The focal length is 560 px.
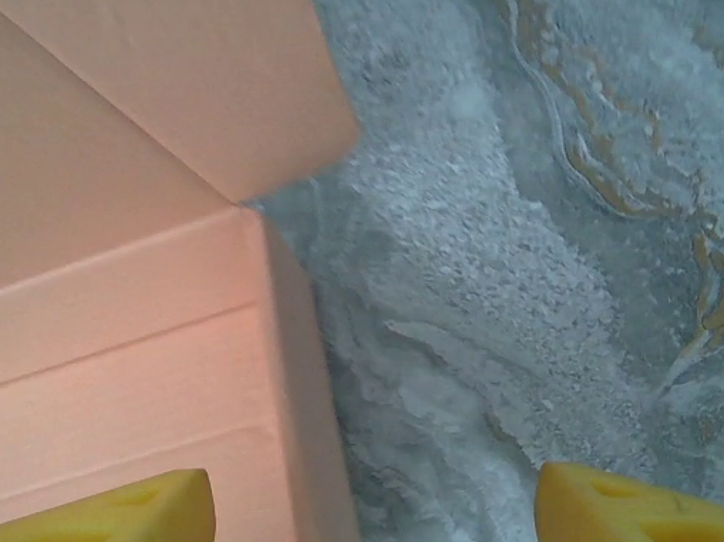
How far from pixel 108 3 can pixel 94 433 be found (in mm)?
128

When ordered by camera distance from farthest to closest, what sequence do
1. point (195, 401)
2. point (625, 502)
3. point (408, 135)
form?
1. point (408, 135)
2. point (195, 401)
3. point (625, 502)

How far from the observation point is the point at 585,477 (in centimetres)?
8.2

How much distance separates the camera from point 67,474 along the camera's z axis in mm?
157

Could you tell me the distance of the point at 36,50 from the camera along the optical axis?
0.073 metres

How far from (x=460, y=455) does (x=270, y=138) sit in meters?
0.107

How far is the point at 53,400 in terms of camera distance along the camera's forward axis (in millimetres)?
164

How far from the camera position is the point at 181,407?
0.157m

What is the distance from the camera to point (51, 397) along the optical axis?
0.164 m

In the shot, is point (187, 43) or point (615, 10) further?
point (615, 10)

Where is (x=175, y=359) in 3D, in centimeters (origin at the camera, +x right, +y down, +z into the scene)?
(-5.4, 2.6, 16.1)

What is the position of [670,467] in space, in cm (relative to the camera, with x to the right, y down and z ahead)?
(8.4, 5.3, 14.7)

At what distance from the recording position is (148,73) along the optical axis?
0.261 ft

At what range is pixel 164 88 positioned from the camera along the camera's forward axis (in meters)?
0.082

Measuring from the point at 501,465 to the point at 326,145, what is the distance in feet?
0.343

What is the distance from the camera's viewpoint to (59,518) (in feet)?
0.239

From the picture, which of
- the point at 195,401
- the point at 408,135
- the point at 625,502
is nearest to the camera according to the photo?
the point at 625,502

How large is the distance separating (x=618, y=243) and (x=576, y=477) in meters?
0.097

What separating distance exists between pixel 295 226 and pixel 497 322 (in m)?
0.070

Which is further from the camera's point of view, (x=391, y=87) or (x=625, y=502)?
(x=391, y=87)

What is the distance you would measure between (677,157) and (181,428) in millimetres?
163

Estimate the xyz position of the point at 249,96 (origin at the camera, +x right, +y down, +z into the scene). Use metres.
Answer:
(-0.018, -0.027, 0.088)

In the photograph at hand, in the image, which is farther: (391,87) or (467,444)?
(391,87)
